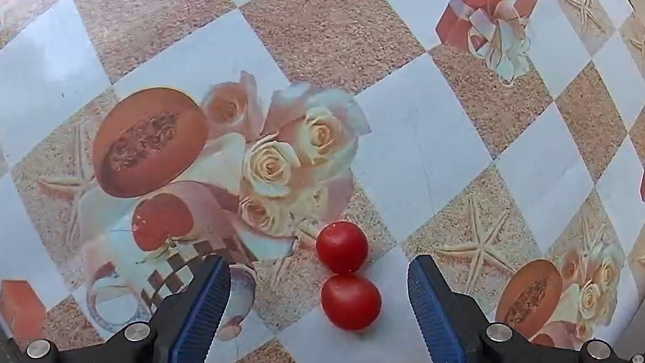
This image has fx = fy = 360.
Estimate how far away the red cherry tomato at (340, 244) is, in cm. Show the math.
Real size ≈ 2.0 cm
Edge pixels: (324, 228), (361, 265)
Apparent size = √((361 - 324)² + (265 - 228)²) = 52 px
Distance = focal length · real size / apparent size = 360 · 2.0 / 52 = 13.8 cm
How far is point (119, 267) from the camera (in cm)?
12.7
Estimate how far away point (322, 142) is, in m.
0.148
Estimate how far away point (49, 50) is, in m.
0.129
